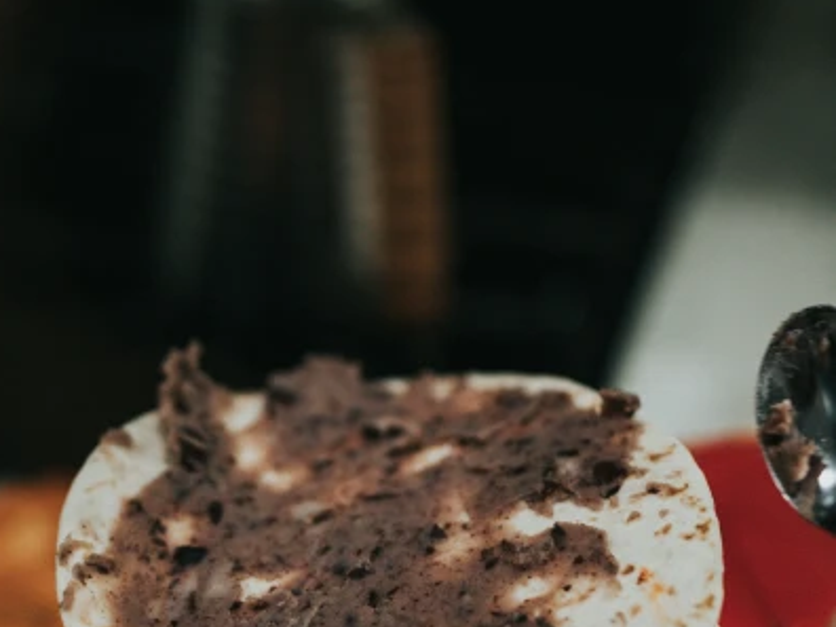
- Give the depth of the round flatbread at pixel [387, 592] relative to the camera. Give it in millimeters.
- 609 mm
